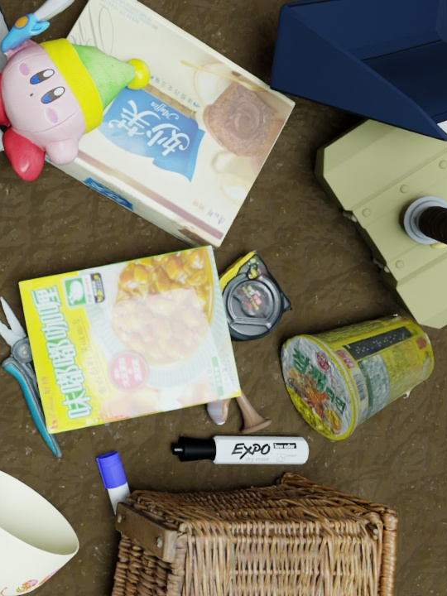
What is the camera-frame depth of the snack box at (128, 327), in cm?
64.7
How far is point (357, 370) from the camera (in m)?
0.640
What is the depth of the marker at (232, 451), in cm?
69.6
